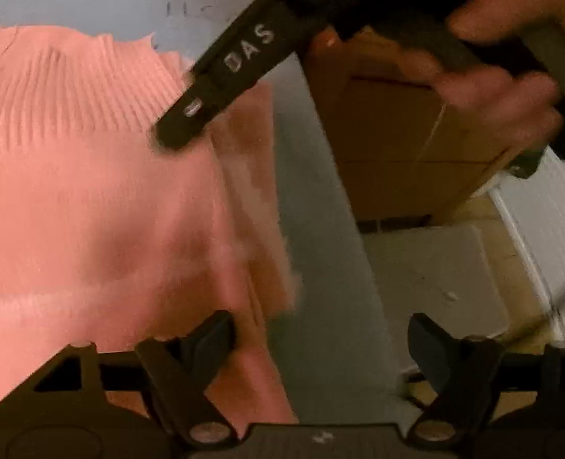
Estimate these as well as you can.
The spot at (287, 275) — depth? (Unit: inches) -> 6.9 in
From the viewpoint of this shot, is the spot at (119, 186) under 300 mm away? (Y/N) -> Y
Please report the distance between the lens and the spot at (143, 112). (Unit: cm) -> 18.9 cm
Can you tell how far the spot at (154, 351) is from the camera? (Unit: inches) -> 3.7 in
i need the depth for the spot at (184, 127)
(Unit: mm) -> 147 mm
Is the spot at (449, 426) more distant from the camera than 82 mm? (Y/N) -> N
